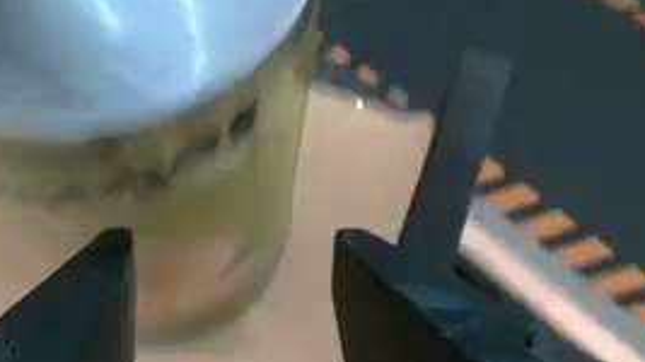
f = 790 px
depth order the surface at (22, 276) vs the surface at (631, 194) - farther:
surface at (631, 194)
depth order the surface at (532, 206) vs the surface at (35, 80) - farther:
surface at (532, 206)
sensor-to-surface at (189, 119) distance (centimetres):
11.1
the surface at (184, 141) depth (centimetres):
11.3
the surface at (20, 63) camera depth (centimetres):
10.9
